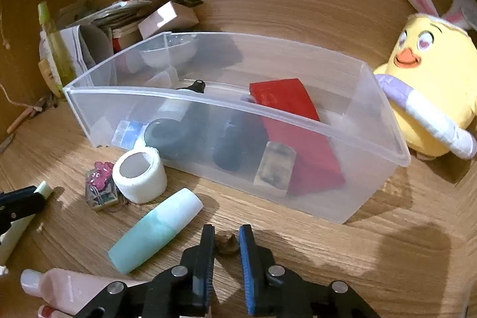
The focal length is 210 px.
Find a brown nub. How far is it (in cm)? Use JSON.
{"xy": [227, 246], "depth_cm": 12.2}
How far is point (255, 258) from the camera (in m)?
0.084
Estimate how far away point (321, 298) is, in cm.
6.3
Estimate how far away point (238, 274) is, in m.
0.115
